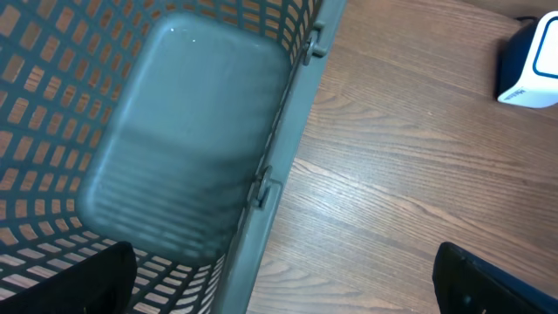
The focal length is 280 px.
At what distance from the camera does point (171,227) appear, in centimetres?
About 40.9 cm from the camera.
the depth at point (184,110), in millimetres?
431 mm, roughly.
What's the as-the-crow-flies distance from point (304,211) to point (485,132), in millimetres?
I'd say 334 mm.
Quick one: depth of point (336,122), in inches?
The depth is 18.3 in.
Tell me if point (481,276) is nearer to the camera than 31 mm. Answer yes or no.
no
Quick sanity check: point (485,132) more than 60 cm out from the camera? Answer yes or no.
no
